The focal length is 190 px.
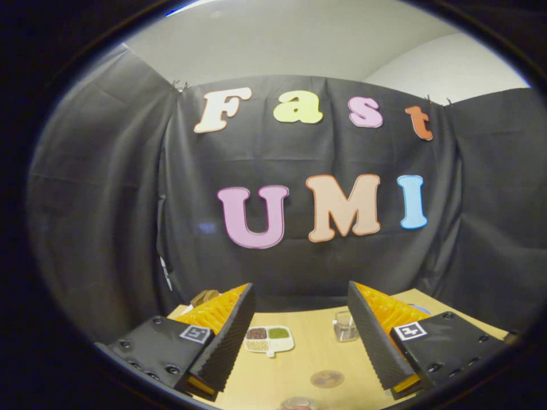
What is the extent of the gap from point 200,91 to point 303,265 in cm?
115.5

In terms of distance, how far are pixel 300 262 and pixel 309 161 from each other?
0.475 m

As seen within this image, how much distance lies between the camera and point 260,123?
77.7 centimetres

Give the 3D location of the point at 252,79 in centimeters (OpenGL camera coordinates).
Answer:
(-15.4, 78.7, -81.1)

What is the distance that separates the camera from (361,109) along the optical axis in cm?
77.1

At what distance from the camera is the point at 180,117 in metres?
0.778

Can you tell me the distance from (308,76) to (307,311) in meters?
1.298

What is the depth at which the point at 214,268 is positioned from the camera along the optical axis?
0.727 m

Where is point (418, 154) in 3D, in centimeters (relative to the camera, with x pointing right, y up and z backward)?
(76.1, 32.8, -75.3)

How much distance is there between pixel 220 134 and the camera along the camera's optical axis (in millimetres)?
776

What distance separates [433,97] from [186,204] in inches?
84.75

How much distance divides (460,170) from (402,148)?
0.562 meters

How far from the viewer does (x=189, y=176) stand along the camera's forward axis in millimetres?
755

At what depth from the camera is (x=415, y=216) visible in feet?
2.318

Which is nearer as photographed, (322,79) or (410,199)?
(410,199)

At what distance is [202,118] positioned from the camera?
79.0cm

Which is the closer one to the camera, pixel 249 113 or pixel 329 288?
pixel 329 288

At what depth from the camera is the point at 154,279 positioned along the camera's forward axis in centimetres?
63.2

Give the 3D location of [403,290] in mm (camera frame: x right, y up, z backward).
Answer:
(614, -479, -661)

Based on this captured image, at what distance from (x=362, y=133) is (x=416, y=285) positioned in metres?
0.928
